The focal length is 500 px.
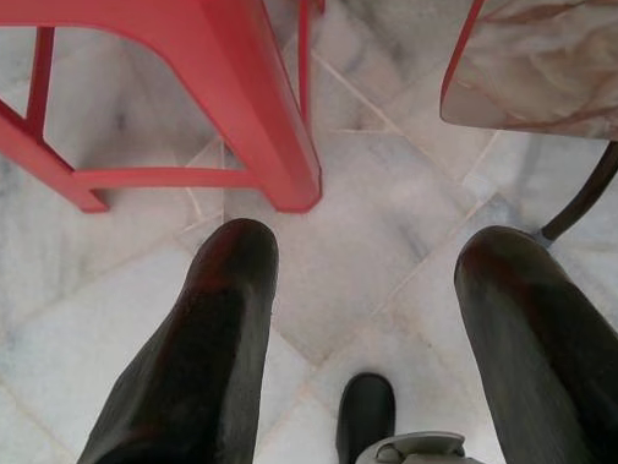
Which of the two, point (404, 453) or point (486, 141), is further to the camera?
point (486, 141)

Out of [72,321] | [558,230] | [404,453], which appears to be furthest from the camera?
[72,321]

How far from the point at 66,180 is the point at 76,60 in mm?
250

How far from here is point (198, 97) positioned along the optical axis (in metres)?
0.372

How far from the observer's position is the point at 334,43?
72.1 centimetres

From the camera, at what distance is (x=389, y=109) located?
699mm

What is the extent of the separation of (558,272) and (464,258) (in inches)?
0.91

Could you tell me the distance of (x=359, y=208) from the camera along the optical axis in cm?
67.8

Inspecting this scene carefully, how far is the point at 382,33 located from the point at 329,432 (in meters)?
0.555

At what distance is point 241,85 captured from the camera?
365 millimetres

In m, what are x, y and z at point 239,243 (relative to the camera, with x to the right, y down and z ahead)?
(-0.013, 0.002, 0.094)

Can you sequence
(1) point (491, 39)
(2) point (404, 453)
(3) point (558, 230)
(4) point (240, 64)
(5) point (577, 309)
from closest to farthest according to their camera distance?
(5) point (577, 309), (1) point (491, 39), (4) point (240, 64), (2) point (404, 453), (3) point (558, 230)

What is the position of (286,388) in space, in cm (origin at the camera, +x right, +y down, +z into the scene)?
(-2.8, 20.2, 64.4)

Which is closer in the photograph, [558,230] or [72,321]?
[558,230]

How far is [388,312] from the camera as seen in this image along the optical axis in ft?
2.136

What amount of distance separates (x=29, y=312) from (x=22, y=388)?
9.9 centimetres

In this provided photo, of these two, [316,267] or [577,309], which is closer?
[577,309]

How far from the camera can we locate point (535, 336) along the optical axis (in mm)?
70

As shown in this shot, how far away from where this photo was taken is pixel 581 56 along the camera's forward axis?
0.302 metres

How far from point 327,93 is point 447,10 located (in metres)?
0.217

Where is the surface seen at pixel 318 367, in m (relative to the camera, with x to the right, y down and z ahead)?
(0.013, 0.176, 0.645)

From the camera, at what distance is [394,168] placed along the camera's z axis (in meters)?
0.685

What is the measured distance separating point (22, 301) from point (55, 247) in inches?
3.28
